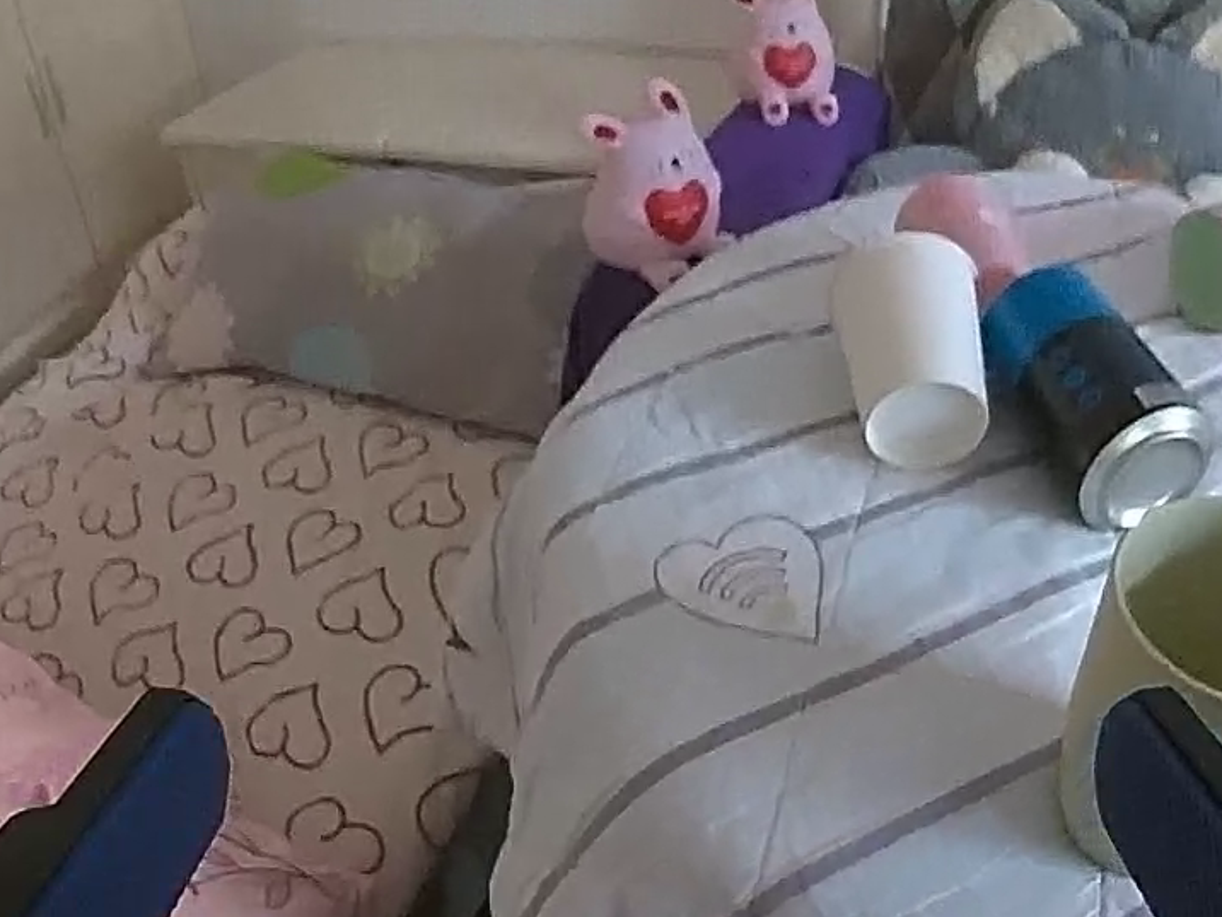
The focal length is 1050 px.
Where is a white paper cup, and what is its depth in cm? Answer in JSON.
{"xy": [900, 299], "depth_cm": 43.2}
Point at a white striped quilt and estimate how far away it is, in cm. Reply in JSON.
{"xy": [796, 916], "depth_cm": 28.8}
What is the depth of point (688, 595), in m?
0.384
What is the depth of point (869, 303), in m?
0.440
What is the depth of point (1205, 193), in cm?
95.3
